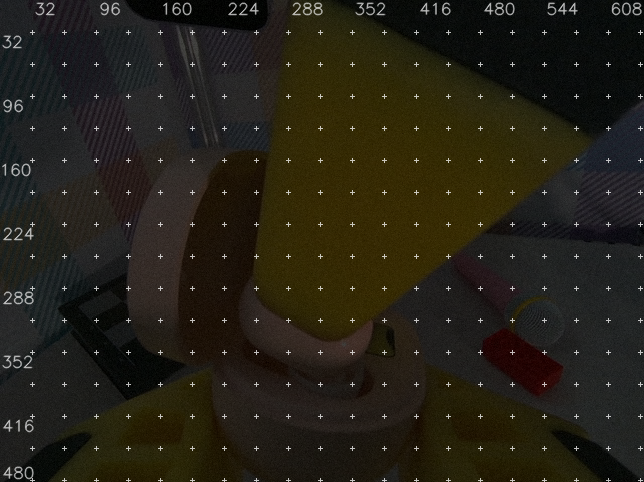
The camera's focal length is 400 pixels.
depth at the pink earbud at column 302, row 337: 2 in.
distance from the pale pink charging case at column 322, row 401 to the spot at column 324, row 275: 1 in.
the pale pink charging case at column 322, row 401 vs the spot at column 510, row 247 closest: The pale pink charging case at column 322, row 401.
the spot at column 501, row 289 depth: 17 in.
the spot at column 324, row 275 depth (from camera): 2 in.
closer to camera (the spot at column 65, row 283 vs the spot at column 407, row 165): The spot at column 407, row 165.
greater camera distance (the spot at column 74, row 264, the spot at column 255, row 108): The spot at column 255, row 108.
